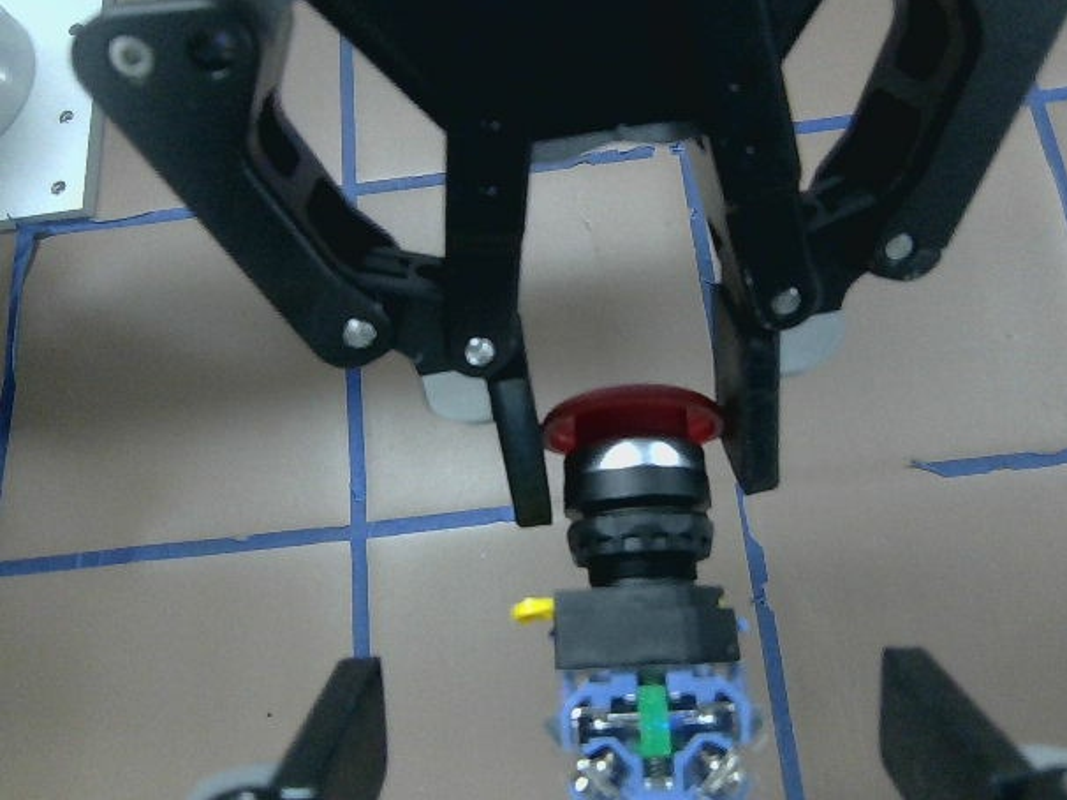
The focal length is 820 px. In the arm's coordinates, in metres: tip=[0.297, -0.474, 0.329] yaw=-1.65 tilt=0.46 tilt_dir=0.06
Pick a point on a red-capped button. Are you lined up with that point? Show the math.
Red-capped button: pixel (624, 411)
Going straight down, the gripper lands at: (627, 672)
Error right in the picture ~ 0.001 m
Error up in the picture ~ 0.046 m
Picture right, in the arm's axes = (cos(yaw), sin(yaw)) = (cos(-1.65), sin(-1.65)) = (-0.079, -0.997)
Picture up, in the arm's axes = (-sin(yaw), cos(yaw)) = (0.997, -0.079)
Move = error right * picture right + error up * picture up = 0.001 * (-0.079, -0.997) + 0.046 * (0.997, -0.079) = (0.046, -0.005) m
Target = tip + move = (0.297, -0.474) + (0.046, -0.005) = (0.343, -0.479) m
Distance to move = sqrt(0.046**2 + (-0.005)**2) = 0.046 m
Lined up (within 0.02 m)? 0.046 >= 0.02, so no
